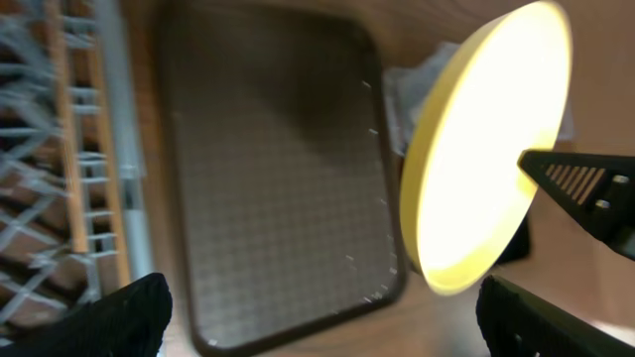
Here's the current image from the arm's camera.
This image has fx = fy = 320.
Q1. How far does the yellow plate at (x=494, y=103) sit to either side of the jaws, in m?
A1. 0.121 m to the right, more or less.

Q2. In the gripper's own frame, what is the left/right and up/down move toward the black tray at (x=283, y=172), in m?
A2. You'd move 0.044 m to the left and 0.093 m down.

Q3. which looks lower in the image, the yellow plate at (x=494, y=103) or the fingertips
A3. In the image, the fingertips appear lower than the yellow plate at (x=494, y=103).

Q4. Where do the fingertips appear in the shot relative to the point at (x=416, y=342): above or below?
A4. The fingertips appear above the point at (x=416, y=342) in the shot.

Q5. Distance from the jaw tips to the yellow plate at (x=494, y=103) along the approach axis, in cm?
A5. The yellow plate at (x=494, y=103) is 15.2 cm ahead.

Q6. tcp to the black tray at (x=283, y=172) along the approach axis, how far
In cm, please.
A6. It's 28.5 cm.

